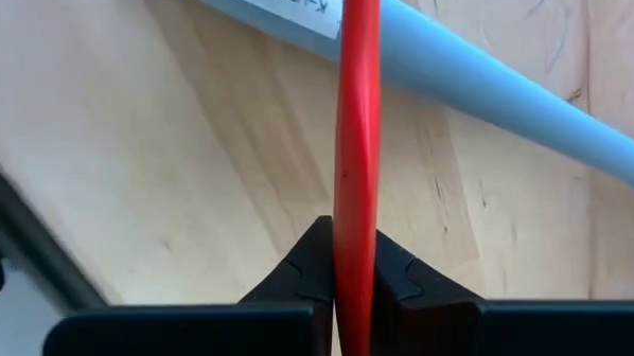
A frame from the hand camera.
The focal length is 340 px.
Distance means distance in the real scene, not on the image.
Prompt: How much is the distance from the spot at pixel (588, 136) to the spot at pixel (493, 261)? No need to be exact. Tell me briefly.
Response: That's roughly 6 centimetres.

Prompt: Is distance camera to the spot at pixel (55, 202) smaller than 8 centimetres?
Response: no

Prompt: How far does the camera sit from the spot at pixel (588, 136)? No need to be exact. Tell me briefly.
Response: Its depth is about 10 centimetres.

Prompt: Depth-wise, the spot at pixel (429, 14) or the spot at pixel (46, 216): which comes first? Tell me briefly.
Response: The nearer one is the spot at pixel (429, 14).

